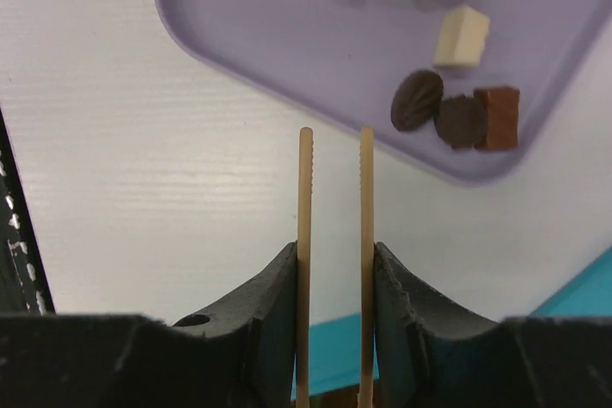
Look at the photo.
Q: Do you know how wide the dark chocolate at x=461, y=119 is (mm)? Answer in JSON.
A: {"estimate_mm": 29}
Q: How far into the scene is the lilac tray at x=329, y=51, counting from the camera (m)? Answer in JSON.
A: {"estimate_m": 0.203}
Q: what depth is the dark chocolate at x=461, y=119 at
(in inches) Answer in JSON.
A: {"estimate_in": 7.8}
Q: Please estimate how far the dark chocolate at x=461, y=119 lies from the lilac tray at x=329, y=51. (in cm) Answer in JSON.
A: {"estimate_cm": 8.1}
